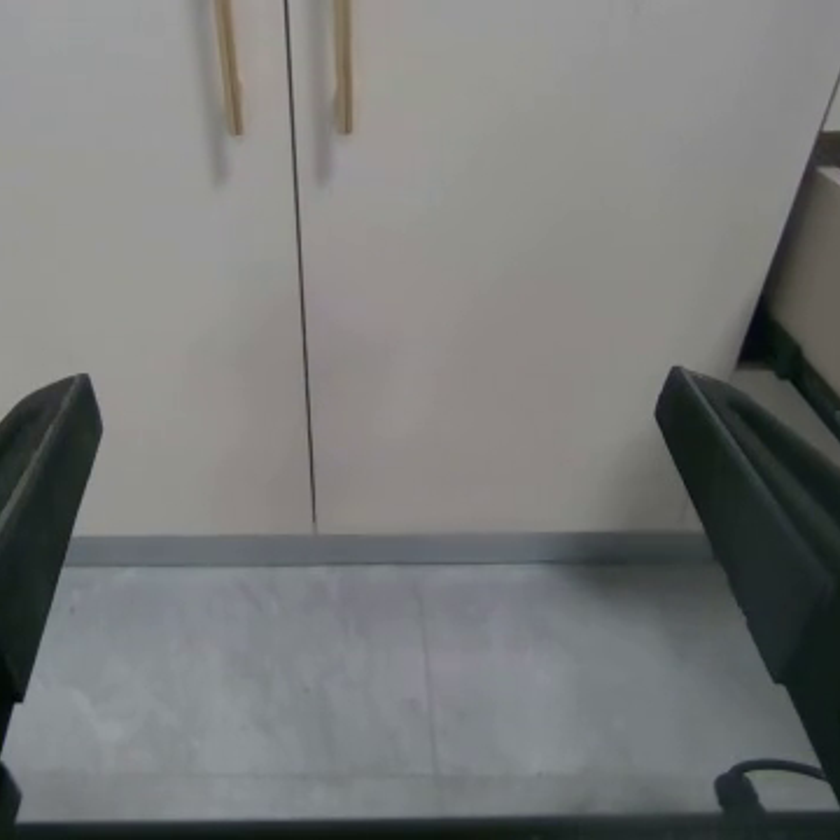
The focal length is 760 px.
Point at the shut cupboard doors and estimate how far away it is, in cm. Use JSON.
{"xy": [519, 257], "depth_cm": 65.9}
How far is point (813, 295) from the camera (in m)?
0.622
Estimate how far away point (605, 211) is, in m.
0.631
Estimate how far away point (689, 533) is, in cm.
92.2
